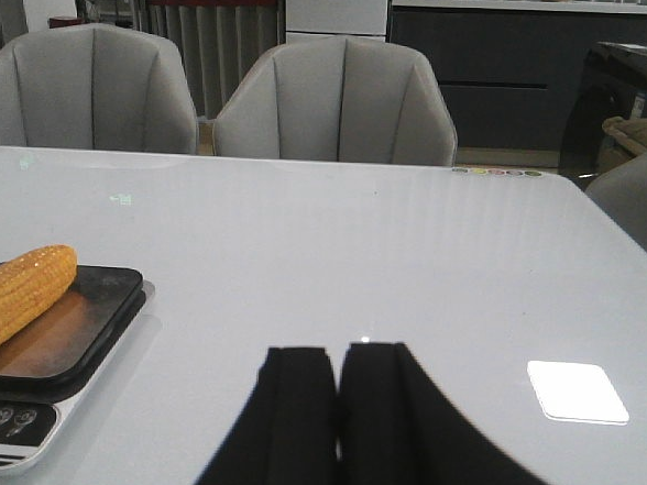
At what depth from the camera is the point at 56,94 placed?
115.0 cm

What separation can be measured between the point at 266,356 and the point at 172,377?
0.229 ft

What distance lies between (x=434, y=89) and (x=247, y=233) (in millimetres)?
604

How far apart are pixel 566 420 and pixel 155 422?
0.272m

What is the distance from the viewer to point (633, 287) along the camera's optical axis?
1.749ft

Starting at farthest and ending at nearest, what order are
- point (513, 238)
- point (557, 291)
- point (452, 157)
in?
point (452, 157), point (513, 238), point (557, 291)

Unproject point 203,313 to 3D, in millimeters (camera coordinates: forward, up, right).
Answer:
(471, -62, -105)

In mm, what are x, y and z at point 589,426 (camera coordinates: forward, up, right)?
(364, -122, 177)

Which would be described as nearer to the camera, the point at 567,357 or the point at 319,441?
the point at 319,441

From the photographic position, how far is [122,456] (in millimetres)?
330

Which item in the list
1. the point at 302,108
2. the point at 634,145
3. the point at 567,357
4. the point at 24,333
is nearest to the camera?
the point at 24,333

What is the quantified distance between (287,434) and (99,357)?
0.326m

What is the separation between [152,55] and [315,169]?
52.0 centimetres

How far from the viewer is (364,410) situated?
0.089m

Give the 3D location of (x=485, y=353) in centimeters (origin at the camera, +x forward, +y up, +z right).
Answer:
(43.3, -8.8, 12.9)

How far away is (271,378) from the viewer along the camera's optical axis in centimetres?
9.8

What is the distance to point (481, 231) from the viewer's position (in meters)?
0.648

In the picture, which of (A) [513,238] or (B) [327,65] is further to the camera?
(B) [327,65]

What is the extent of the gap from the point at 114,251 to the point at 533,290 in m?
0.427

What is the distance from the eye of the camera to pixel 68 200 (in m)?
0.702

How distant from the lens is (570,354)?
43.4 cm

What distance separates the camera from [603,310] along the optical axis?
19.47 inches

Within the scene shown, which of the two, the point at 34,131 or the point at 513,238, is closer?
the point at 513,238
